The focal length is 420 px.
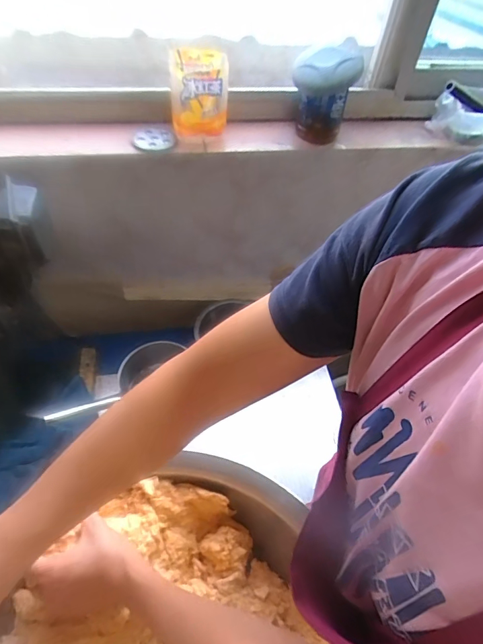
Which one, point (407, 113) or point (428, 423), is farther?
point (407, 113)

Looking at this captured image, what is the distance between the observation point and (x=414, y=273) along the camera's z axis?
0.827 ft

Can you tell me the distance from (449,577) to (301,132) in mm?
780

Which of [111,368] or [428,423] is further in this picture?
[111,368]

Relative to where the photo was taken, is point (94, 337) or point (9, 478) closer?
point (9, 478)

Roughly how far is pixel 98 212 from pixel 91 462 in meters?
0.655

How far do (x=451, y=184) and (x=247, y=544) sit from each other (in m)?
0.461

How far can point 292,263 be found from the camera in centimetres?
100.9

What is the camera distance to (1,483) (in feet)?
2.346

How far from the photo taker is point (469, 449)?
188 mm

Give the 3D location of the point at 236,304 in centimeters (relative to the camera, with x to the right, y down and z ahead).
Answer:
(-1.2, -4.2, 99.2)

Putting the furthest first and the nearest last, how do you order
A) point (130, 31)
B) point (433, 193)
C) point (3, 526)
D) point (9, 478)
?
point (130, 31) > point (9, 478) > point (3, 526) > point (433, 193)

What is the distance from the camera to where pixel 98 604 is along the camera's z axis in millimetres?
389

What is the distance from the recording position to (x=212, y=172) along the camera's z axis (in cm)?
77.0

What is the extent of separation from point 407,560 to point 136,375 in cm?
74.4

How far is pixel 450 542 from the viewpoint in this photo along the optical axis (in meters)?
0.198

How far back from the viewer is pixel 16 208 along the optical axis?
572 millimetres

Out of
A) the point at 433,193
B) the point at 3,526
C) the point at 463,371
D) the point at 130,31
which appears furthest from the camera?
the point at 130,31

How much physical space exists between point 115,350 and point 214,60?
0.636m

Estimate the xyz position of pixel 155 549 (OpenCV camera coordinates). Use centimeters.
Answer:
(-9.7, 25.4, 46.5)

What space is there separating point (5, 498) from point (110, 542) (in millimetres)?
403

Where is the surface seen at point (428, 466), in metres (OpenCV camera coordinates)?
(0.092, 0.071, 0.206)

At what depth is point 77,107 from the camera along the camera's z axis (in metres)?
0.722
